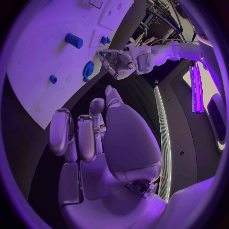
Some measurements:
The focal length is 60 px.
Camera distance of the lit strip @ (162, 138) (meters)? -> 1.47
The surface at (153, 86) is it farther from camera than the surface at (156, 129)? Yes or no? -> Yes
What's the z-distance of the surface at (135, 79) from the camera (meters)? -> 1.66
How far is the surface at (135, 79) from the lit strip @ (162, 138) (meters)? -> 1.58
Given the surface at (152, 115) and the surface at (73, 69), return the one farther from the camera. -> surface at (152, 115)
what's the gap in depth from the surface at (162, 124) to the surface at (152, 85)
Give it in meters. -> 0.98
Please determine how far apart the surface at (73, 69) and the surface at (152, 115) are. Give it in meters. -> 1.92
